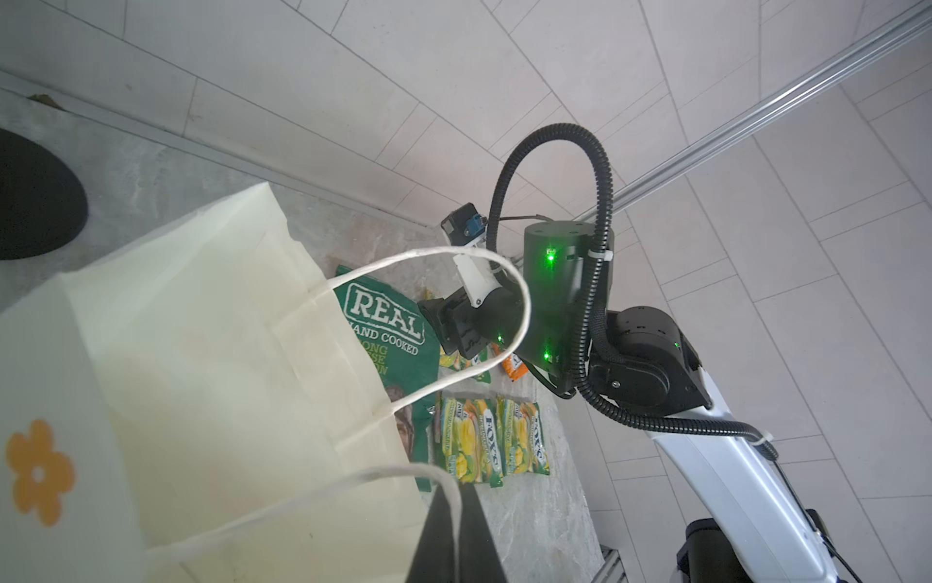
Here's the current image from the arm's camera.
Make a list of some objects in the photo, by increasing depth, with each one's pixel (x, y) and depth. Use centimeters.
1. green chip bag: [401, 345]; 51.8 cm
2. yellow snack packet: [471, 449]; 53.8 cm
3. green chip bag: [523, 438]; 63.0 cm

